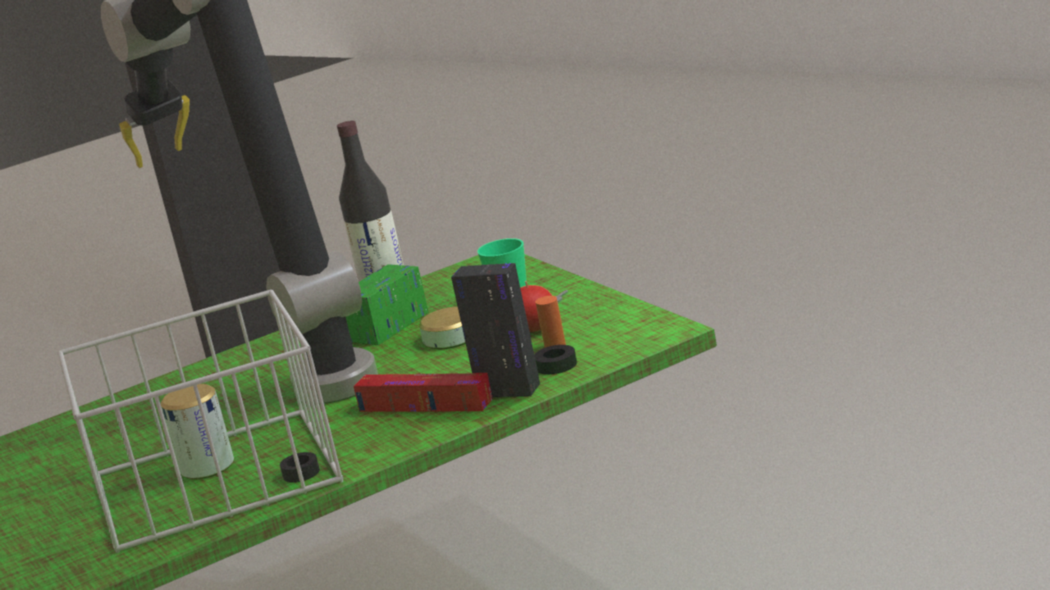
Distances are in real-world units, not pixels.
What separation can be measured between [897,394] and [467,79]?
3.407 m

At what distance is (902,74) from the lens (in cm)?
585.5

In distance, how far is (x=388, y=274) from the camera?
286.9 cm

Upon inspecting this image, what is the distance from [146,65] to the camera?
2828 mm

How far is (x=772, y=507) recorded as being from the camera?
342.2cm

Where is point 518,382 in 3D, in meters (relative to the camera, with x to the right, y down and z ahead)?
(-0.009, 0.119, 2.532)

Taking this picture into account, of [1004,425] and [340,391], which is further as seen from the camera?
[1004,425]

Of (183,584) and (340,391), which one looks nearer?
(340,391)

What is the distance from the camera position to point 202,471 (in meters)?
2.480

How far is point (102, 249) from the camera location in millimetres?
5748

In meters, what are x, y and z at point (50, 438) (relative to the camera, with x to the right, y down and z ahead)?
(-0.692, 0.210, 2.722)

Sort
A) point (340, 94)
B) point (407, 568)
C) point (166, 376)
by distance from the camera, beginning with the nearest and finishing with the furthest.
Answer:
point (166, 376), point (407, 568), point (340, 94)

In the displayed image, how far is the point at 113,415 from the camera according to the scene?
2758 mm

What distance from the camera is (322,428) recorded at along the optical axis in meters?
2.422

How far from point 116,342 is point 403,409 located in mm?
2536

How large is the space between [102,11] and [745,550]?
143.6 centimetres

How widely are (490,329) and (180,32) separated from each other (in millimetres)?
705
